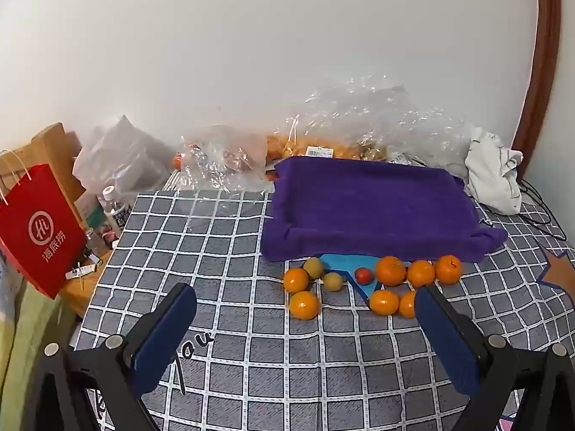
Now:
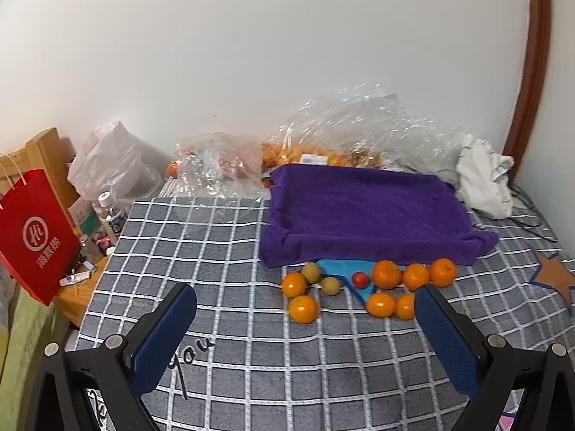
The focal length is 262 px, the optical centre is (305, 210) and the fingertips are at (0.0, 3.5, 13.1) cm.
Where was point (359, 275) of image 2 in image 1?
[363, 271]
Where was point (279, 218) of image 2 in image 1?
[282, 212]
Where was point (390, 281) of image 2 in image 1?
[394, 278]
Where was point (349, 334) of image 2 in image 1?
[351, 332]
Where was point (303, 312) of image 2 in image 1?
[303, 309]
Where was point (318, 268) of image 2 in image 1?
[321, 263]
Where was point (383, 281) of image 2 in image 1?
[387, 277]
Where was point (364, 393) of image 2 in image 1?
[364, 393]
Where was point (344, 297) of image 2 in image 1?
[347, 294]
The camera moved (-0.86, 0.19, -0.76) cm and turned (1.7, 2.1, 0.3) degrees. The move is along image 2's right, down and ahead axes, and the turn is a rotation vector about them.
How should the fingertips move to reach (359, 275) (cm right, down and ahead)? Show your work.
Same point in image 1: (363, 271)
Lens distortion: small
With the camera's turn undone = (363, 271) rotated by (-1.7, -2.1, -0.3) degrees = (354, 278)
Shift in x = 354 - 359 = -5 px, too small to triangulate
Depth ≈ 33.5 cm
Right of the camera ≈ 7.2 cm
Down from the camera ≈ 8.6 cm
Offset = (right, down, depth) - fingertips = (7.2, 8.6, 33.5) - (0.0, 3.5, 13.1) = (7.2, 5.1, 20.4) cm
Between the fingers? no
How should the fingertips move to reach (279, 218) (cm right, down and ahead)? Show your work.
Same point in image 1: (282, 212)
Lens distortion: small
With the camera's turn undone = (282, 212) rotated by (-1.7, -2.1, -0.3) degrees = (272, 220)
Shift in x = 272 - 279 = -7 px, too small to triangulate
Depth ≈ 38.7 cm
Right of the camera = (x - centre x) * depth / focal length = (279 - 305) * 38.7 / 262 = -3.8 cm
Down from the camera = (y - centre y) * depth / focal length = (218 - 210) * 38.7 / 262 = 1.2 cm
Offset = (right, down, depth) - fingertips = (-3.8, 1.2, 38.7) - (0.0, 3.5, 13.1) = (-3.8, -2.3, 25.6) cm
Between the fingers? no
